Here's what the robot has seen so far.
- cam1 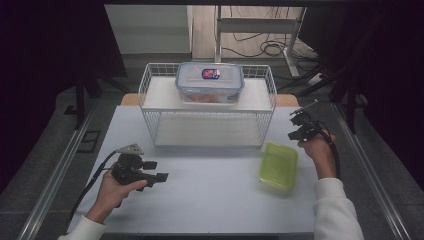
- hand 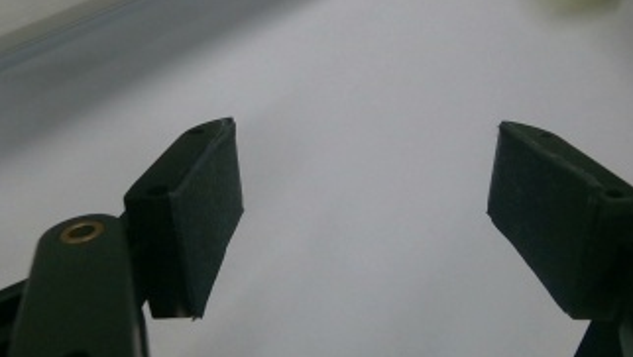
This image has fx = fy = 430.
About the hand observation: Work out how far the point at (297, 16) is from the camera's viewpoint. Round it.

about 26 cm

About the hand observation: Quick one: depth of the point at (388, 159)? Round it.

about 23 cm

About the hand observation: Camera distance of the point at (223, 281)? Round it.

about 19 cm

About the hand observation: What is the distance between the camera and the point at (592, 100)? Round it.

about 30 cm

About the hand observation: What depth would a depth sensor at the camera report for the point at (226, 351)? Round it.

about 18 cm

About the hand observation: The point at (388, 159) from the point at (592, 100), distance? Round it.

about 18 cm

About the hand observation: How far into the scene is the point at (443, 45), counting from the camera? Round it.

about 28 cm

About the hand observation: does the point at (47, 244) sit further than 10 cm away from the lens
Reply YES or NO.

NO

